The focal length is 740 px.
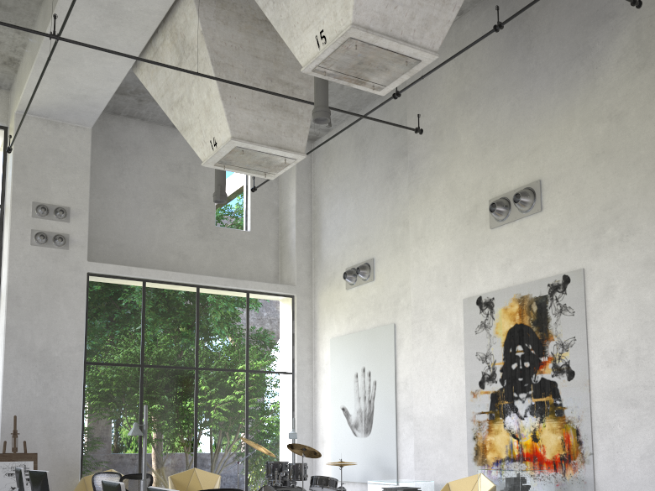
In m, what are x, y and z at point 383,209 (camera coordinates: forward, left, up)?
(14.80, -1.10, 0.69)

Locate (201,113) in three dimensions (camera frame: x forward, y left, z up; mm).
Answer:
(11208, 1838, 1900)

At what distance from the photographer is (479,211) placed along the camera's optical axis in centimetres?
1167

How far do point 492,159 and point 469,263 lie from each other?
5.25ft

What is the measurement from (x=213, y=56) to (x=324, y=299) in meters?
6.90

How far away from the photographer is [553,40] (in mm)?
10868

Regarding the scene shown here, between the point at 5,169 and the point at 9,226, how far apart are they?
1.54 meters

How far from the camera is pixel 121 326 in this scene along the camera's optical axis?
32.4 meters

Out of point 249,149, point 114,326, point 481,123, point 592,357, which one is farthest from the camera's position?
point 114,326

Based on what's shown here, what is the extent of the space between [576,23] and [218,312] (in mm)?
27273

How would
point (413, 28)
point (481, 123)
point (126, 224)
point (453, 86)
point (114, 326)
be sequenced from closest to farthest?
point (413, 28), point (481, 123), point (453, 86), point (126, 224), point (114, 326)

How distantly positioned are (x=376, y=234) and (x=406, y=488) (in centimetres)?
1443

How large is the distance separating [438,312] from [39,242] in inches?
295

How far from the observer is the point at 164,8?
1121cm

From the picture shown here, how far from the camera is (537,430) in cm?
991

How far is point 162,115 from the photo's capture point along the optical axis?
1628 centimetres

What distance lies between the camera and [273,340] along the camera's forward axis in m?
39.3

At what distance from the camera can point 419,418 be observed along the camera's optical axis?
39.9 ft

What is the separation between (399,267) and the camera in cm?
1406

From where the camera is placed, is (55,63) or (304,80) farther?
(55,63)

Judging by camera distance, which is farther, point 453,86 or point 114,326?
point 114,326

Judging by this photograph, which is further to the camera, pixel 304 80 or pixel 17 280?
pixel 17 280

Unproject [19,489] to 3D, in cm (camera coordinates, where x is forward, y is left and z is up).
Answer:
(1036, 448, -353)
